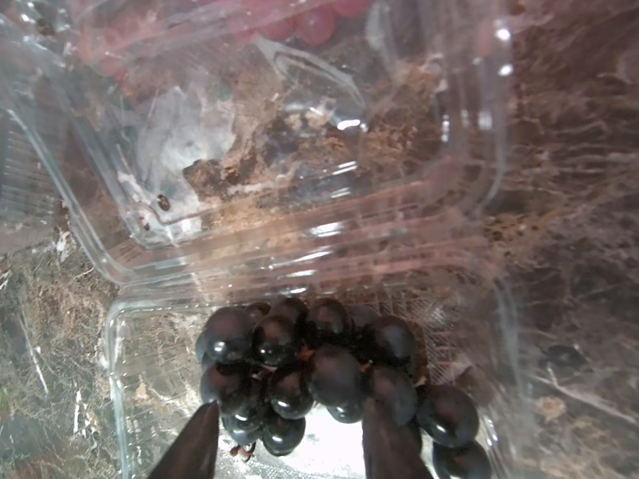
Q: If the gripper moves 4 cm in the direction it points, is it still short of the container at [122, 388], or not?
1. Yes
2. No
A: 1
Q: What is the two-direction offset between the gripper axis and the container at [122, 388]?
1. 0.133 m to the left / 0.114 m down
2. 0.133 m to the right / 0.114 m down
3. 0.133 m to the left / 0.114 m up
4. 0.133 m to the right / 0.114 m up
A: 1
